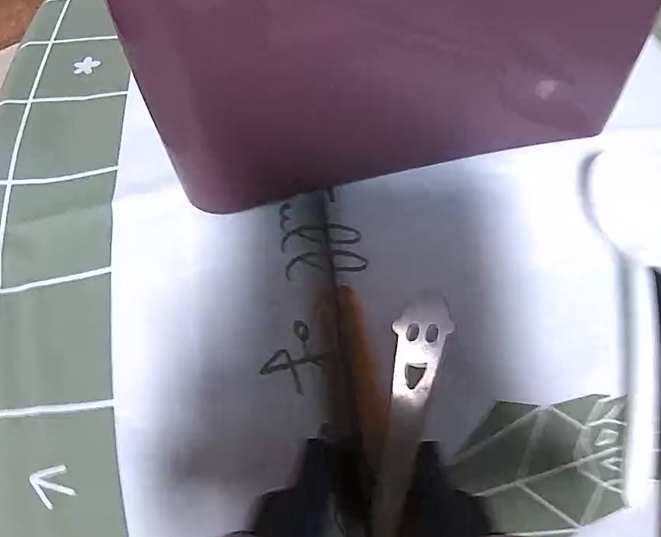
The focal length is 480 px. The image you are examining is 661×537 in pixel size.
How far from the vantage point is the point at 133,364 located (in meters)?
0.14

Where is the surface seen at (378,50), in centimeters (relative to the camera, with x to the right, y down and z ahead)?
(1.2, -6.1, 12.4)

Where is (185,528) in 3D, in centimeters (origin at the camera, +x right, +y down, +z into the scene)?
(-4.2, 7.2, 11.6)

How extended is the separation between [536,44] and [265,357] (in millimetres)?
131

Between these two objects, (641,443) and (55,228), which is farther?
(55,228)

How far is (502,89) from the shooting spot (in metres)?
0.15

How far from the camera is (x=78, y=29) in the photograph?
0.22 meters

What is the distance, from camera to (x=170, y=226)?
0.542 feet

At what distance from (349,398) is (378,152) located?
82mm

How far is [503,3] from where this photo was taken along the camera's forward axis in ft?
0.38

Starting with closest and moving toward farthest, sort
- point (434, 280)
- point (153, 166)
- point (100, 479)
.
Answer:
point (100, 479), point (434, 280), point (153, 166)

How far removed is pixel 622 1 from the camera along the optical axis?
0.12m

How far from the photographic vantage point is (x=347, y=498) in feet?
0.39

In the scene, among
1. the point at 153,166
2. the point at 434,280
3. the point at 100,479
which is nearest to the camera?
the point at 100,479

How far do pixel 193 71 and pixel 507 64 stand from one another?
9.6cm

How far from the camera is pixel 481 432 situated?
12.8cm

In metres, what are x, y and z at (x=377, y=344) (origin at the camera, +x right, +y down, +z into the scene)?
(0.014, 0.023, 0.142)

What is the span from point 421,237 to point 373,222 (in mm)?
17

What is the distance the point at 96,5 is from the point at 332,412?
26.2 cm

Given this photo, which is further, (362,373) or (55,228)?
(55,228)

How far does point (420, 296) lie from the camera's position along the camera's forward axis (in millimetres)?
149

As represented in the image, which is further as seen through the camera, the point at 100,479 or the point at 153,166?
the point at 153,166

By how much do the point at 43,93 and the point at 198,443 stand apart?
18.2 centimetres
